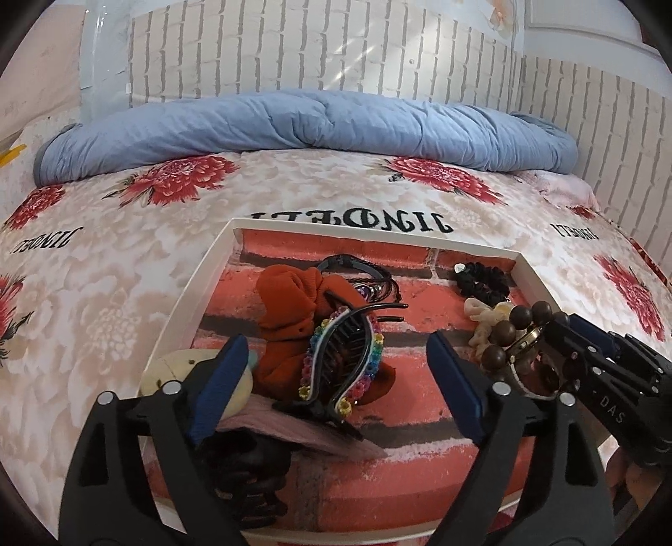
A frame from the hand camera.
I'd like to know the distance between the spot at (341, 278) and the spot at (229, 71). Give it in millimeters. Roughly is fine. Answer in JSON.
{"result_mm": 1019}

I'd like to know the distance between the spot at (539, 249) and the spot at (479, 95). Give it in millimeters. Roughly is fine. Answer in JSON.
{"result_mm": 1071}

I'd like to know the distance between the spot at (325, 281) and the spot at (418, 69). Give it in millimeters. Roughly is fine. Answer in JSON.
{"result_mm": 1129}

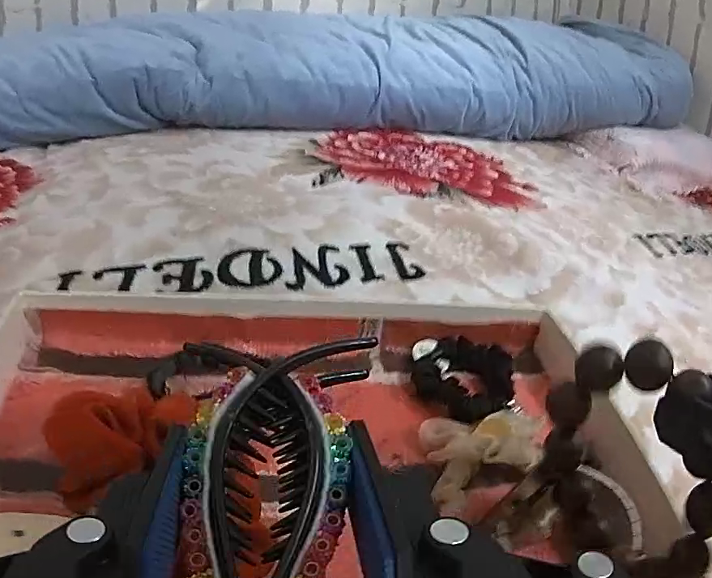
I'd like to know the distance between the spot at (118, 172) and the spot at (563, 458). Give it in millimeters. Roughly is fine. Answer in JSON.
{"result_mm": 492}

I'd like to know the distance between the spot at (109, 31) and the spot at (43, 3). Give it in millimeters. Roughly is fine. Answer in JSON.
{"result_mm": 377}

I'd like to know the distance between the spot at (410, 277) and the spot at (531, 288). Give it in millimeters. Roughly is fine. Answer in JSON.
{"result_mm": 103}

